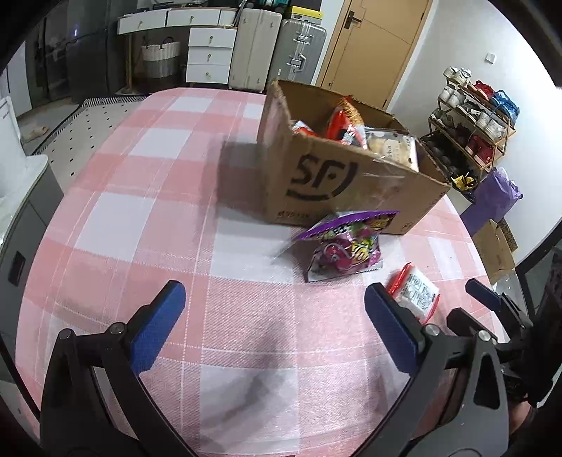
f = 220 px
**Question:** The spot at (x=230, y=52): how much farther than the spot at (x=279, y=147)? Use millimeters.
**Answer:** 1225

**Question:** Camera-to-cardboard box located at (x=337, y=179) range? Use millimeters. If something is missing from the image, reply 'unknown'.
**Answer:** 195

**Question:** Using depth, how far is the spot at (x=386, y=78) from the spot at (x=370, y=120)? Use millimeters.
**Answer:** 2392

